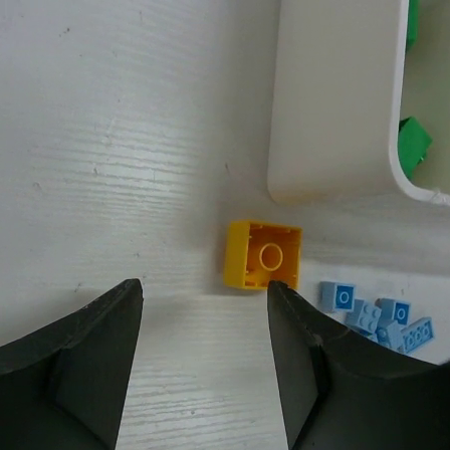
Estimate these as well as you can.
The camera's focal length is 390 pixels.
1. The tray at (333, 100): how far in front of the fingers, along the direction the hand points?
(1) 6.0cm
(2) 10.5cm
(1) 6.0cm
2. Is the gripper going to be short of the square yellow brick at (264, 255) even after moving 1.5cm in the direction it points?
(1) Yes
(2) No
(1) Yes
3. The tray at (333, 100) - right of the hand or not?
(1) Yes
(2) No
(1) Yes
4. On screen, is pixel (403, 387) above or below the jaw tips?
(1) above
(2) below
(2) below
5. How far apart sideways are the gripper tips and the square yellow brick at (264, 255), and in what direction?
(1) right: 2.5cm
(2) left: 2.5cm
(1) right: 2.5cm
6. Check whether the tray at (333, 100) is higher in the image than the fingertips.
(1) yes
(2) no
(1) yes
